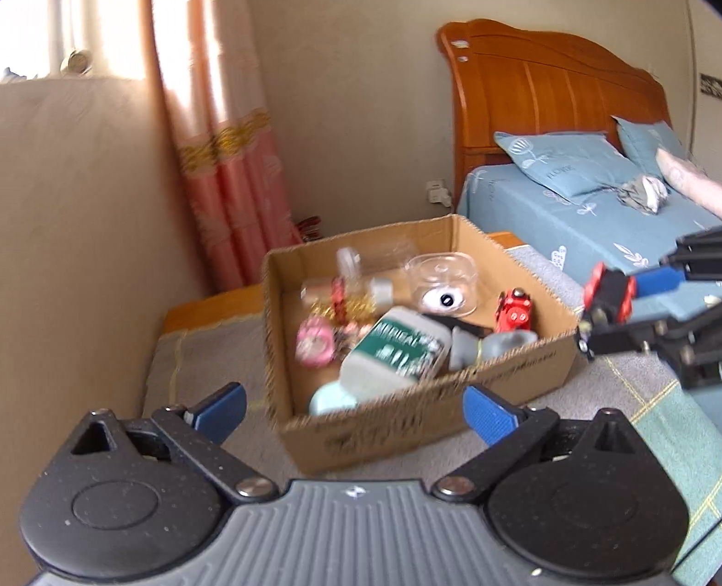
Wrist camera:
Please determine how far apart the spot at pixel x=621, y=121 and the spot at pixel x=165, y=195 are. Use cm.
193.9 cm.
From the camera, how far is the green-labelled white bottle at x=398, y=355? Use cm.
24.6 cm.
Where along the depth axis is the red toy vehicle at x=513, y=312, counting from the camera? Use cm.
28.0 cm.
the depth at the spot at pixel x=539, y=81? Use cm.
112.4 cm.
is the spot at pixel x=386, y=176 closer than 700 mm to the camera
Nope.
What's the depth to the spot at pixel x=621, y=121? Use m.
1.199 m.
